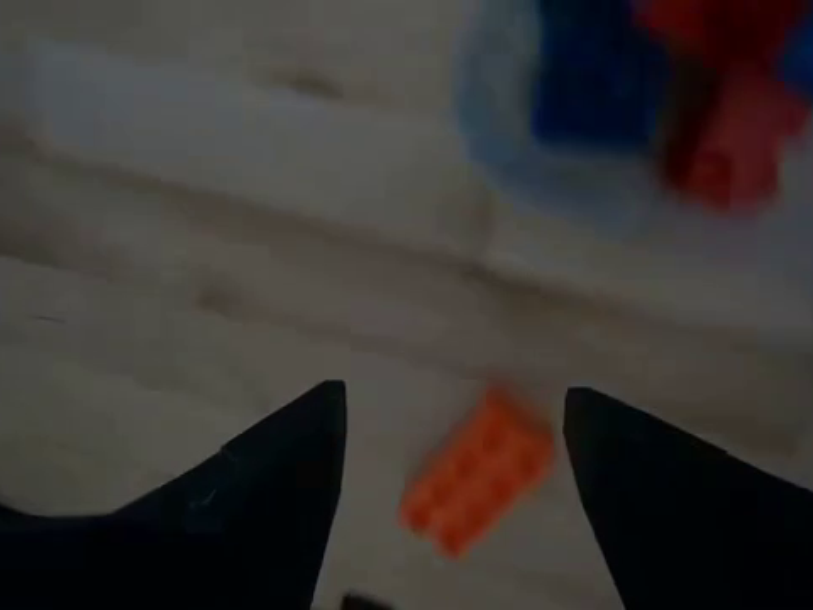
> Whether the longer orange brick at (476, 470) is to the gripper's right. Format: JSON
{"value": true}
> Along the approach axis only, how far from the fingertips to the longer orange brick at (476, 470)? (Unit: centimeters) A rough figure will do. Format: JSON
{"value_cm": 8}
